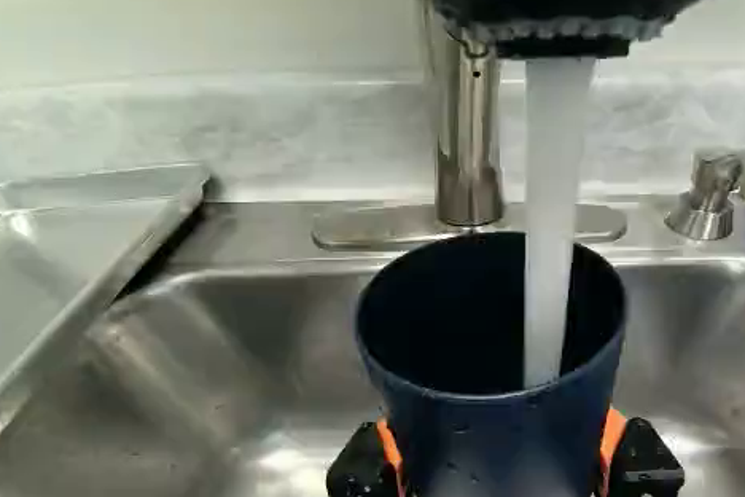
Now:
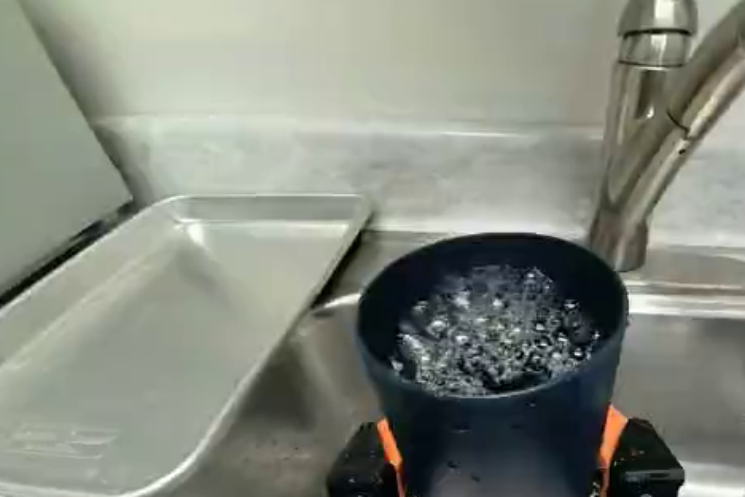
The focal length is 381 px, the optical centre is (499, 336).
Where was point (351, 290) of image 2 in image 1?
[177, 270]
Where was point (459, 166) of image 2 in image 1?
[301, 123]
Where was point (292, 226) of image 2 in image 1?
[124, 207]
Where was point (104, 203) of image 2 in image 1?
out of view
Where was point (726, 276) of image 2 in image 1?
[592, 223]
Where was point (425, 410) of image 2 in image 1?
on the gripper
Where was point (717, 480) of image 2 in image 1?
hidden
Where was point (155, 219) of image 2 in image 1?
out of view
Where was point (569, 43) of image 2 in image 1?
out of view
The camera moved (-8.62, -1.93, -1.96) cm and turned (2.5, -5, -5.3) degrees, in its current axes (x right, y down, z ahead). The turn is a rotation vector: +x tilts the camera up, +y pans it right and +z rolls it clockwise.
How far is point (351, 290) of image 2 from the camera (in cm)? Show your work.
Same point in image 1: (177, 270)
Lens distortion: small
Without the rotation = (177, 270) rotated by (-2.5, 5, 5.3) degrees = (238, 265)
Disparity in x = 238 - 351 = -113 px
Pixels from centre = 238 - 499 = -261 px
Depth = (focal length · move right - pixels from centre · move ahead) / disparity = (381 · (-8.62) - (-261) · (-1.96)) / (-113) = (-3284.22 - 511.56) / (-113) = -3795.78 / (-113) = 33.6 cm
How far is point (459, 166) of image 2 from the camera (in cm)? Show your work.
Same point in image 1: (301, 123)
Lens distortion: small
Without the rotation = (301, 123) rotated by (-2.5, 5, 5.3) degrees = (364, 137)
Disparity in x = 364 - 459 = -95 px
Pixels from centre = 364 - 499 = -135 px
Depth = (focal length · move right - pixels from centre · move ahead) / disparity = (381 · (-8.62) - (-135) · (-1.96)) / (-95) = (-3284.22 - 264.6) / (-95) = -3548.82 / (-95) = 37.4 cm
